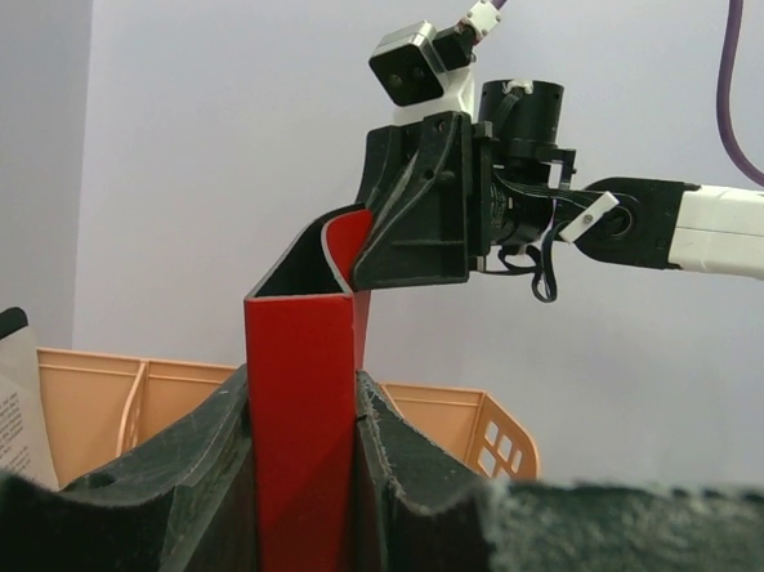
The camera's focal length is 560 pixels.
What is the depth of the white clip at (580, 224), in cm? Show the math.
Actual span ≈ 4.1 cm
Edges: (563, 240), (613, 196)
Span in the image = √((613 - 563)² + (240 - 196)²) = 67 px
Depth = focal length × actual span / span in the image = 560 × 4.1 / 67 = 34.3 cm
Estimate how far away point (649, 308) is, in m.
0.632
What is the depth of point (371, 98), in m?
0.589
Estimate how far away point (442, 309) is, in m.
0.636
